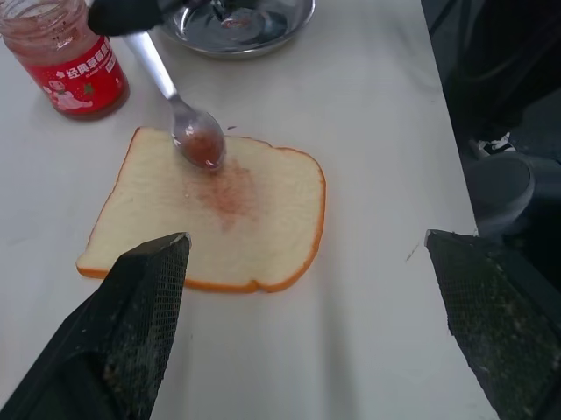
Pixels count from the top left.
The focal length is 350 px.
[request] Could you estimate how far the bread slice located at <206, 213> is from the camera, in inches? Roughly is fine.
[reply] around 8 inches
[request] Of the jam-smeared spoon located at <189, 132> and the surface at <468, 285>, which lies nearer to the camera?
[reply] the surface at <468, 285>
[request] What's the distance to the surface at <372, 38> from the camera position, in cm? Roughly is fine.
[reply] around 31 centimetres
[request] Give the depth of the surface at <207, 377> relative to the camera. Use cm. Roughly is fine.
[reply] around 18 centimetres
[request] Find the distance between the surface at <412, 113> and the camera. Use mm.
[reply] around 264 millimetres
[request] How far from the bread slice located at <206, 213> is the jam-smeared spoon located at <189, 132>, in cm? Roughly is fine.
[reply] around 5 centimetres
